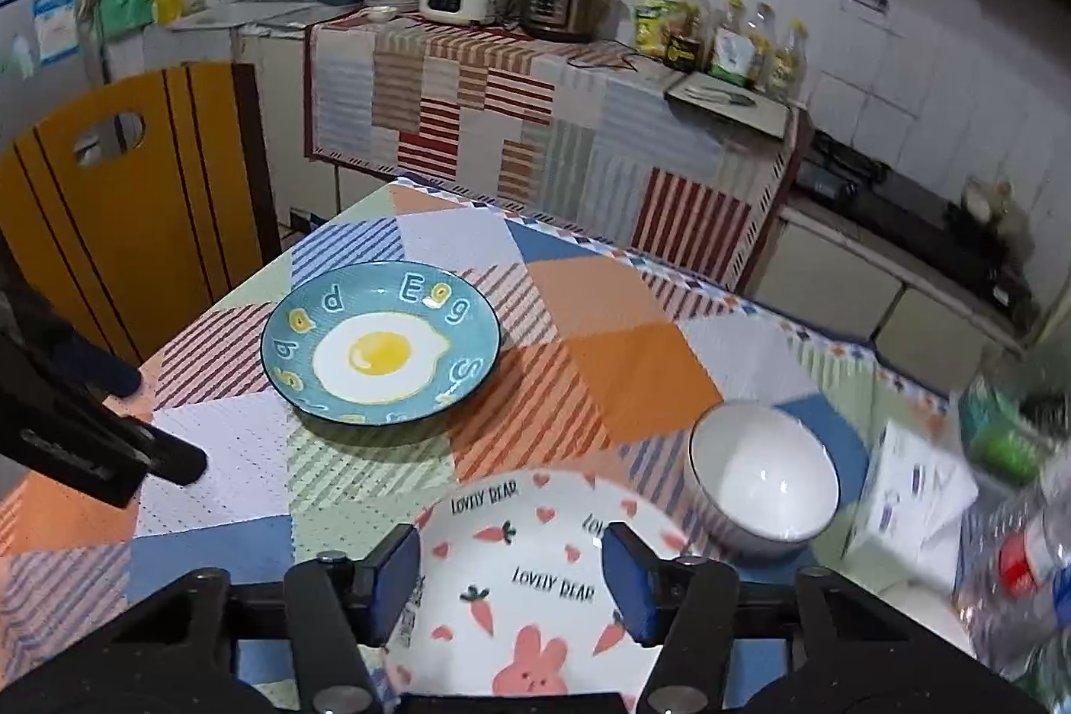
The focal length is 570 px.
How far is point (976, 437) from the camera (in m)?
0.371
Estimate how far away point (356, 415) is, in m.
0.410
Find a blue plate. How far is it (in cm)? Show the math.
Pixel: (370, 343)
Opposite edges: (261, 343), (498, 343)
Size in the image = 498 - 261 = 237 px
True size ≈ 19.3 cm
Depth = focal length × true size / size in the image = 570 × 19.3 / 237 = 46.4 cm
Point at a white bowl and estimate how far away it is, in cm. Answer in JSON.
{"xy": [764, 480], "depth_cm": 39.0}
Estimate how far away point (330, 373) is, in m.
0.440
